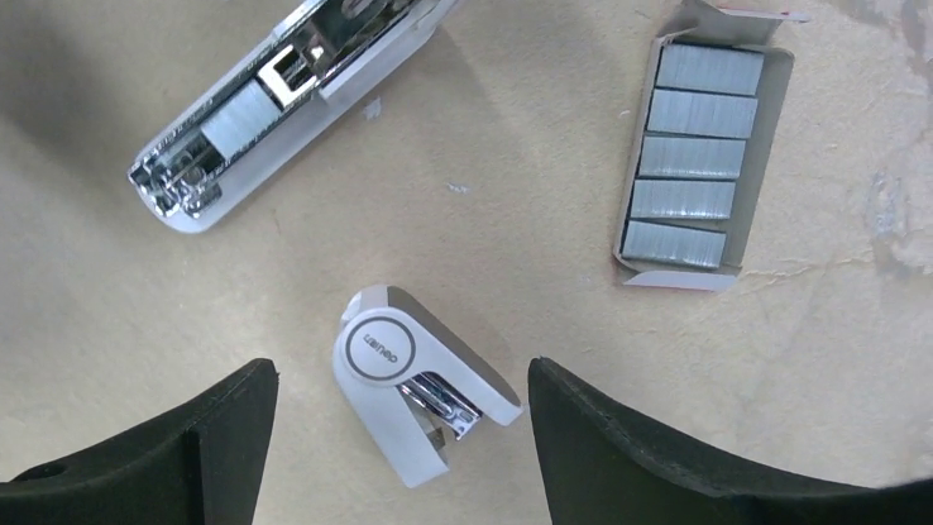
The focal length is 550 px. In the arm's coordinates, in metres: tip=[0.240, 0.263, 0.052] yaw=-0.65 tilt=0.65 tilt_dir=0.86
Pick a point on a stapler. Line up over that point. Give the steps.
Stapler: pixel (343, 42)
Spot straight below the gripper: (399, 348)
Error right in the picture: about -0.014 m
Error up in the picture: about 0.083 m
Picture right, in the arm's axes = (cos(yaw), sin(yaw)) = (cos(-0.65), sin(-0.65)) = (0.796, -0.605)
Picture up, in the arm's axes = (-sin(yaw), cos(yaw)) = (0.605, 0.796)
Move = error right * picture right + error up * picture up = -0.014 * (0.796, -0.605) + 0.083 * (0.605, 0.796) = (0.039, 0.075) m
New position = tip + move = (0.240, 0.263) + (0.039, 0.075) = (0.279, 0.338) m
Distance to move = sqrt(0.039^2 + 0.075^2) = 0.085 m
Lined up already (within 0.02 m)? 0.085 >= 0.02, so no
